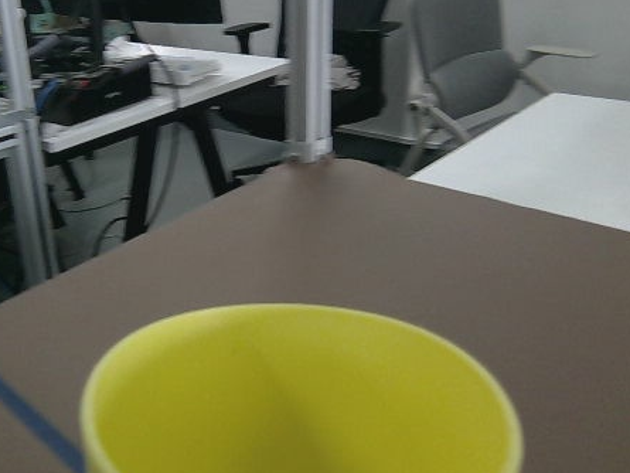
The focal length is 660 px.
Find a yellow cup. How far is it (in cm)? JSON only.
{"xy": [249, 397], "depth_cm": 14.4}
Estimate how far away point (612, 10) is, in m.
2.263
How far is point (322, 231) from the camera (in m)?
0.591
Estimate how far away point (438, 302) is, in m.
0.470
